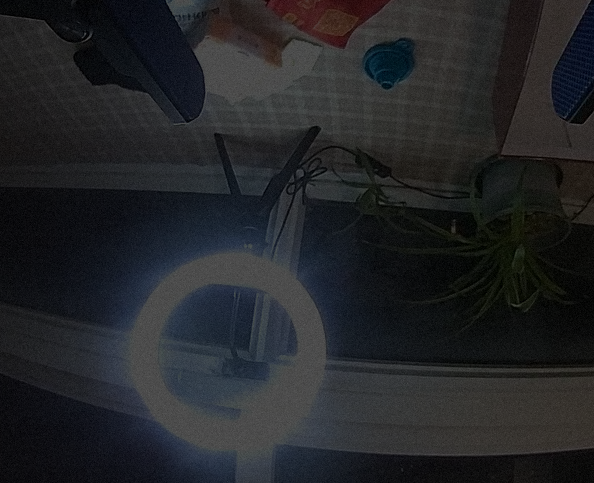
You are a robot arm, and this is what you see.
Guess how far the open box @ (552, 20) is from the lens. approx. 36.4 centimetres
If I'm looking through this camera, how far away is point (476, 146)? approx. 60.7 centimetres
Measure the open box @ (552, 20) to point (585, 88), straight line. approx. 41.0 centimetres
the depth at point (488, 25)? approx. 39.9 centimetres
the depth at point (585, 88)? approx. 7.9 centimetres
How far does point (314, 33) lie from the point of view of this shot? approx. 42.1 centimetres
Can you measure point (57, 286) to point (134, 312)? approx. 20.8 centimetres
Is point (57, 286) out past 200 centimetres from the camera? nope
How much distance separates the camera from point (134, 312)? approx. 74.4 centimetres
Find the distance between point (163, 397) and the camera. approx. 49.7 centimetres
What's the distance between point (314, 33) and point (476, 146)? approx. 32.8 centimetres
